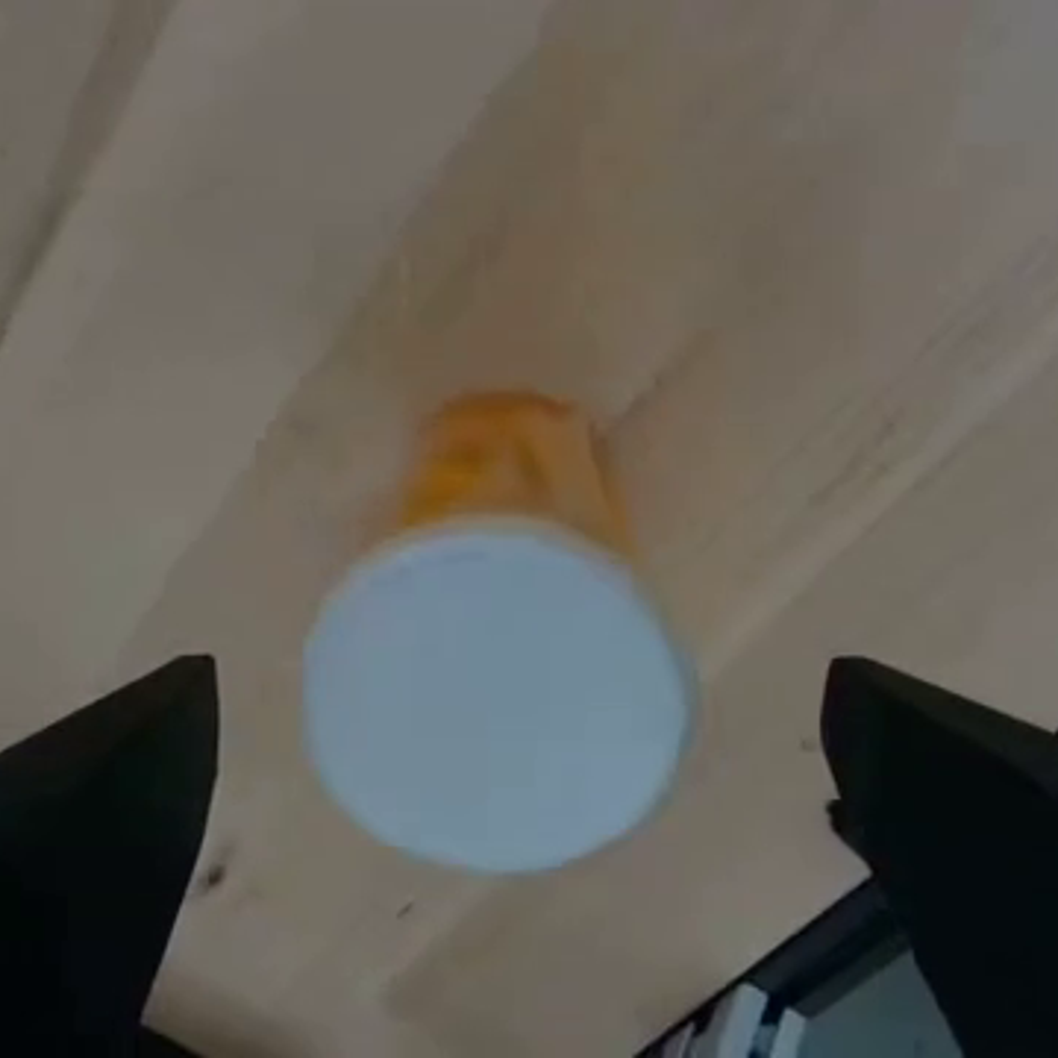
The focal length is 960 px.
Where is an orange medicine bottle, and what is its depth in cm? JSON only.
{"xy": [501, 692], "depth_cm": 10.5}
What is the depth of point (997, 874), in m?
0.078
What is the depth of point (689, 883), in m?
0.199
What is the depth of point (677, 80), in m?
0.136
